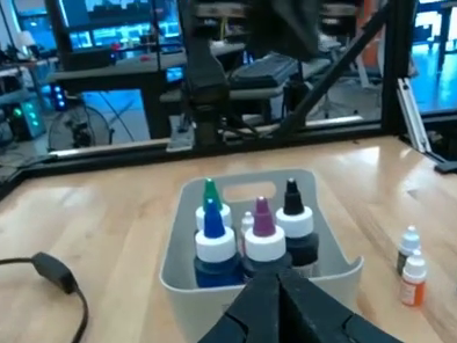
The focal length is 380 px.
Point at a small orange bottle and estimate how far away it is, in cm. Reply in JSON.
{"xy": [415, 267], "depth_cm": 31.1}
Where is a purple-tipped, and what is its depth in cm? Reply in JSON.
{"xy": [263, 230], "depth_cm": 25.4}
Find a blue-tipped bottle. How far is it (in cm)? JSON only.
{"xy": [217, 262], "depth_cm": 26.1}
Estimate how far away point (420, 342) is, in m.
0.287
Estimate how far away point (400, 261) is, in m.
0.354
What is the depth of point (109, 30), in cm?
123.1
